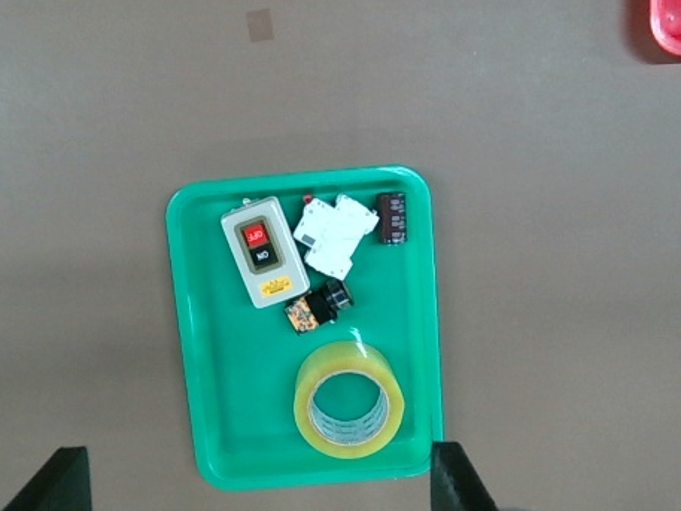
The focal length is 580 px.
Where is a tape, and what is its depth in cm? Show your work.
Pixel: (356, 438)
Edges: (349, 341), (349, 458)
Apparent size = 458 - 341 = 117 px
Actual size ~ 11.8 cm
Depth = focal length * actual size / apparent size = 580 * 11.8 / 117 = 58.5 cm
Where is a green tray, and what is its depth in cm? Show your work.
Pixel: (243, 353)
Edges: (295, 172), (319, 481)
Apparent size = sqrt((319 - 295)**2 + (481 - 172)**2) = 310 px
Actual size ~ 33.1 cm
Depth = focal length * actual size / apparent size = 580 * 33.1 / 310 = 61.9 cm
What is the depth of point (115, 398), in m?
0.634
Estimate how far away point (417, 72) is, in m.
0.578
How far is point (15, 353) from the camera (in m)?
0.626
